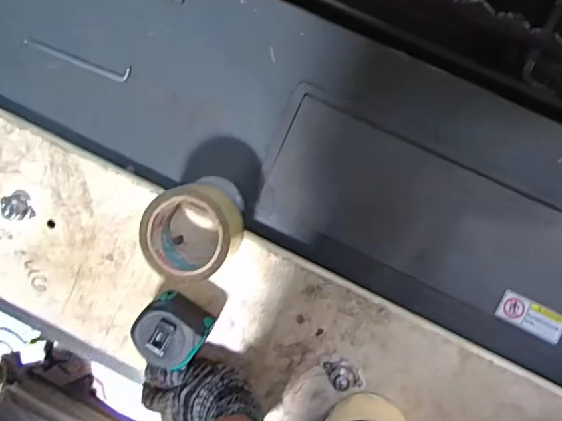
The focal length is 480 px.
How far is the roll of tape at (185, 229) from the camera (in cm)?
52.2
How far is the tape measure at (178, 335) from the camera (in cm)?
53.0
